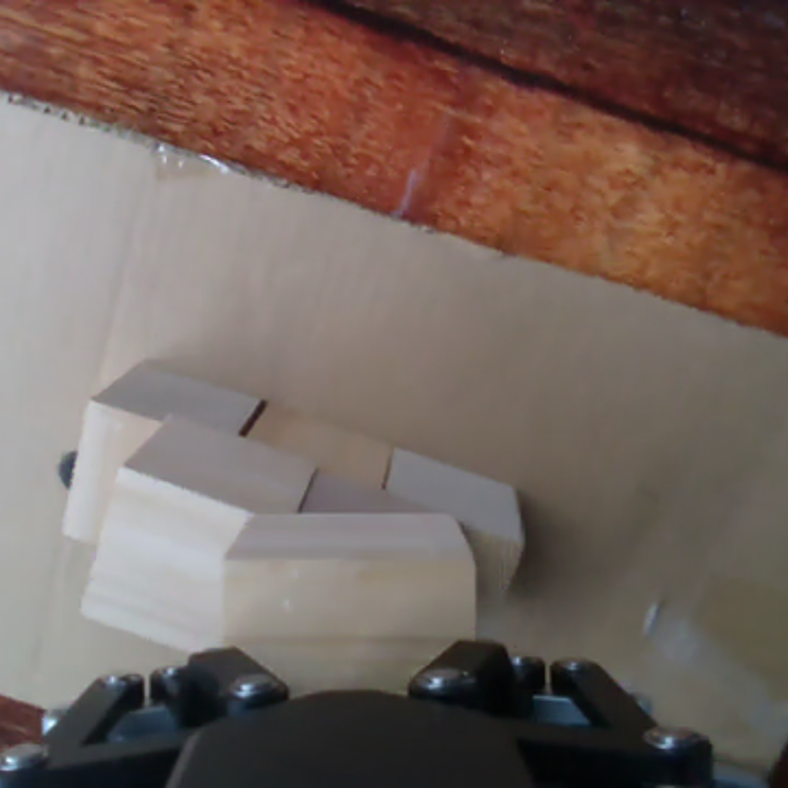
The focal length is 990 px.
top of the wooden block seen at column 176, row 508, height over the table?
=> It reaches 12.6cm.
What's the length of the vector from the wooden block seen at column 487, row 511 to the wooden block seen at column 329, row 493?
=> The distance is about 7.4cm.
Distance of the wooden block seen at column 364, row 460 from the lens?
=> 41.4cm or so.
